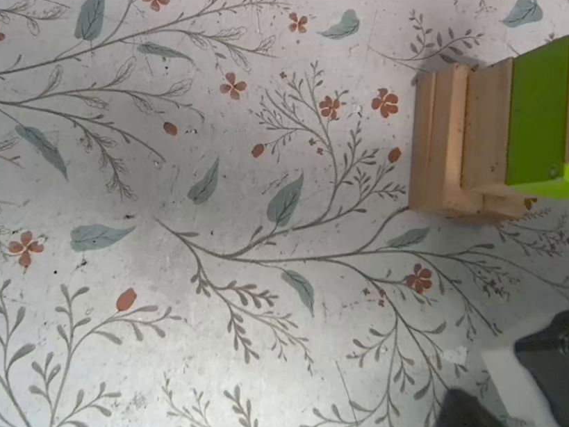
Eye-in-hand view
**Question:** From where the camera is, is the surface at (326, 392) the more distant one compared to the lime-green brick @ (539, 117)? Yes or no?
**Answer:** Yes

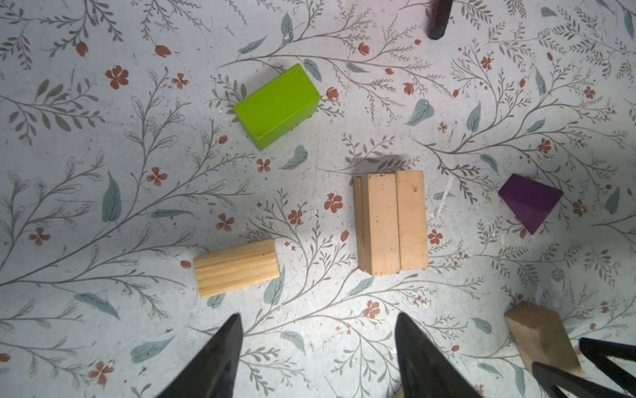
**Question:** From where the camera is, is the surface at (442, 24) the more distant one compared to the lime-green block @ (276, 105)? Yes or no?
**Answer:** Yes

